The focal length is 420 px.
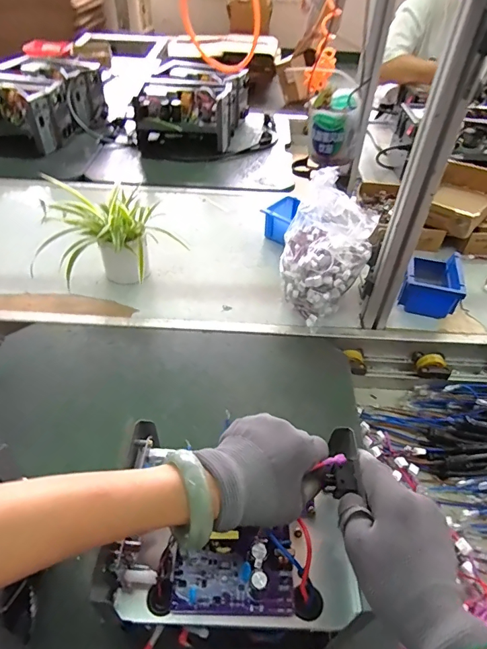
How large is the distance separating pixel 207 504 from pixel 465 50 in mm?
536

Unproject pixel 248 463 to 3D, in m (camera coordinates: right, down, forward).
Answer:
(0.004, 0.107, 0.321)

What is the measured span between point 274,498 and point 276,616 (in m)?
0.10

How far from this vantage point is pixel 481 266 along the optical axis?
0.92 m

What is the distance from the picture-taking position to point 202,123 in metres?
1.30

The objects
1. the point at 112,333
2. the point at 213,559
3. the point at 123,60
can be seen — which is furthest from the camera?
the point at 123,60

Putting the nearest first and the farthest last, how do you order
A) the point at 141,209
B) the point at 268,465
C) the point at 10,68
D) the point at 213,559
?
the point at 268,465, the point at 213,559, the point at 141,209, the point at 10,68

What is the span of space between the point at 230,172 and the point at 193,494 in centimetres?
110.0

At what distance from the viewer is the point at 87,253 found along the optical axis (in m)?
0.92

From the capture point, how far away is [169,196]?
108.8cm

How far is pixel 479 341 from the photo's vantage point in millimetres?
766

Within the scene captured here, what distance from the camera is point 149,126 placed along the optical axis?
1.27m

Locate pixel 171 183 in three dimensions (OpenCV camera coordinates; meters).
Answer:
(-0.205, -0.403, 1.199)

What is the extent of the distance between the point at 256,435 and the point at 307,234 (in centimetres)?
52.3

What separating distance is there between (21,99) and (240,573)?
4.597 ft

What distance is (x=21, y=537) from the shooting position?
0.24 metres

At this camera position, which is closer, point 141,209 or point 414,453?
point 414,453

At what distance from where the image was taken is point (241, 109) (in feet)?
4.78

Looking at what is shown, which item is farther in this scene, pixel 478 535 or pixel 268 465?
pixel 478 535

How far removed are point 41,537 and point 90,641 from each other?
0.26 metres

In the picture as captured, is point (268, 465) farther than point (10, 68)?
No

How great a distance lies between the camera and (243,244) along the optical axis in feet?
3.18

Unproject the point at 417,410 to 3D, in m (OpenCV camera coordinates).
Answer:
(0.294, 0.145, 0.707)
